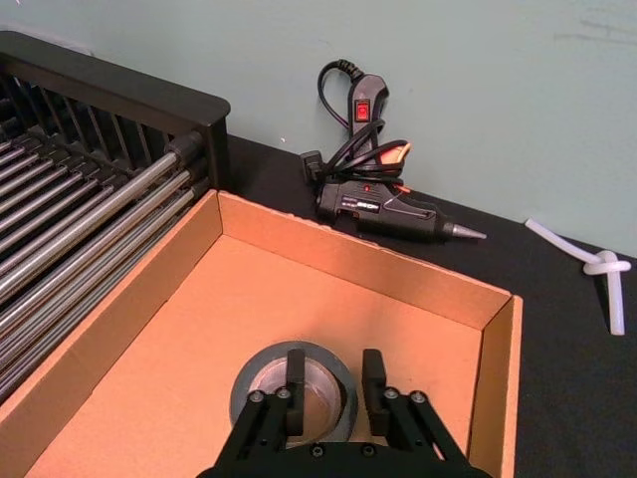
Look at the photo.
Check the photo: how much farther is pixel x=15, y=243 than pixel x=525, y=412 (centimetres)? Leave out the unit.

4.2

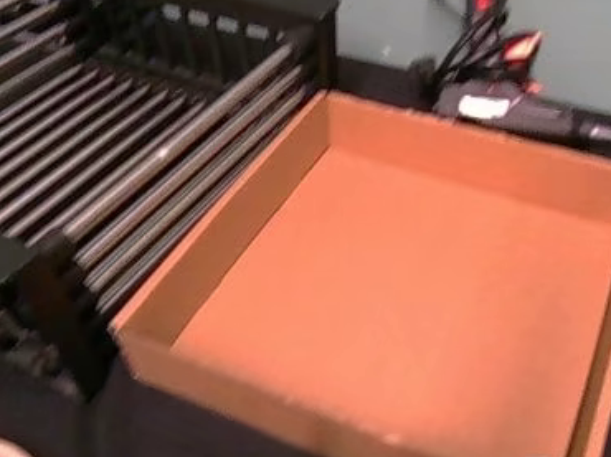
Check the photo: how much farther is pixel x=78, y=4 than pixel x=466, y=324 (centimetres)? Leave out the unit.

17.2

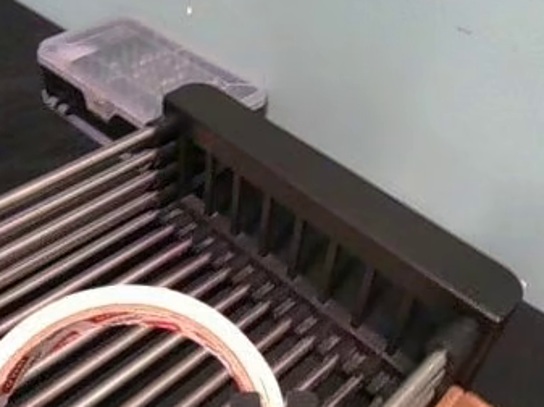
Check the photo: how much farther is pixel x=146, y=136 than pixel x=428, y=312 (centimetres)? Leave out the unit.

6.5

